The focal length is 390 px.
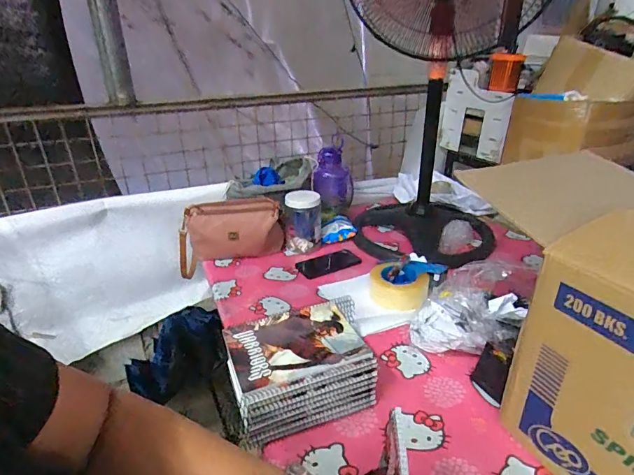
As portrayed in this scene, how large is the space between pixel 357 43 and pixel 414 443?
1.663 meters

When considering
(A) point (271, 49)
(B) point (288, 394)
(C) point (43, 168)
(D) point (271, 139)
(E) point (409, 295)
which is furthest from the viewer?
(A) point (271, 49)

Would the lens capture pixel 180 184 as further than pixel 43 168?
Yes

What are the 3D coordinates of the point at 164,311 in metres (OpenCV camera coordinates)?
(-0.452, 0.221, 1.162)

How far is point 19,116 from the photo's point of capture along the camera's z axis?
889 mm

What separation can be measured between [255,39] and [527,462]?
1.629 m

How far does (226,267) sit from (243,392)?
20.71 inches

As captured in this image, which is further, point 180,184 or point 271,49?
point 271,49

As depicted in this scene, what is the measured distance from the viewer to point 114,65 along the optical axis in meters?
0.892

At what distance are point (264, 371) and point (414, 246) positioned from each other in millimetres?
715

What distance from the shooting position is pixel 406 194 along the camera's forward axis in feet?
4.472

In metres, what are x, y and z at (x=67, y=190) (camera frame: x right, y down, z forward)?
(-0.636, -0.120, 1.001)

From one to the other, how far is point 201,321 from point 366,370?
2.421ft

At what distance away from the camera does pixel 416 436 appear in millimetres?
570

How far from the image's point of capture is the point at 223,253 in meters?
1.037

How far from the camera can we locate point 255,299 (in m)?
0.889

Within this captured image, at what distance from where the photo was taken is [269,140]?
1.263m

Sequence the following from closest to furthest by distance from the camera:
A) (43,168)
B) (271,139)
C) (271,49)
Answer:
(43,168)
(271,139)
(271,49)

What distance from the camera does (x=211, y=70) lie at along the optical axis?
147.5 cm

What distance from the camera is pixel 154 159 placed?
3.506 feet

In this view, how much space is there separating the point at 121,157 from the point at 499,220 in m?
1.145

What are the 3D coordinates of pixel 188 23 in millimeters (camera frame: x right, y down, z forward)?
(-492, -822, 1506)

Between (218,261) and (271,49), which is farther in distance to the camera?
(271,49)
